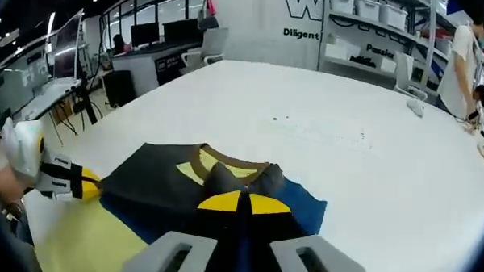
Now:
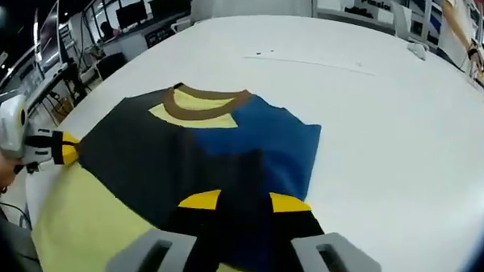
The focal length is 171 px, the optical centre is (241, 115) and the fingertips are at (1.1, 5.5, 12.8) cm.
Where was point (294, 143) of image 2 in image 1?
[306, 216]
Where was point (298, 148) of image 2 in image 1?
[308, 221]
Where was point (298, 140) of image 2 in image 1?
[308, 214]
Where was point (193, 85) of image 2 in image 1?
[216, 147]
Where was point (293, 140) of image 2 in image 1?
[304, 213]
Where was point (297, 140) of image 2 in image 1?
[307, 214]
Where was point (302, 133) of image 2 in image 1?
[312, 208]
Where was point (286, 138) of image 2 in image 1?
[300, 212]
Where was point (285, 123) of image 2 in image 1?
[300, 198]
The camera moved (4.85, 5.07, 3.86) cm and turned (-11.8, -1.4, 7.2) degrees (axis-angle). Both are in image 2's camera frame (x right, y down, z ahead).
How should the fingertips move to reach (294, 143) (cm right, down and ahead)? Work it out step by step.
In image 1: (306, 216)
Lens distortion: too large to triangulate
Depth by eye: about 15.8 cm
Right of the camera: about 5.2 cm
Down from the camera: about 2.7 cm
Offset = (right, down, depth) - fingertips = (5.2, 2.7, 15.8) - (1.1, 5.5, 12.8) = (4.1, -2.8, 3.0) cm
Would the fingertips close on that exact spot? no
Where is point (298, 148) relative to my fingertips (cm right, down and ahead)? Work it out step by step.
In image 1: (308, 221)
Lens distortion: too large to triangulate
Depth by eye: about 15.3 cm
Right of the camera: about 5.4 cm
Down from the camera: about 3.2 cm
Offset = (right, down, depth) - fingertips = (5.4, 3.2, 15.3) - (1.1, 5.5, 12.8) = (4.3, -2.3, 2.5) cm
Would the fingertips close on that exact spot? no
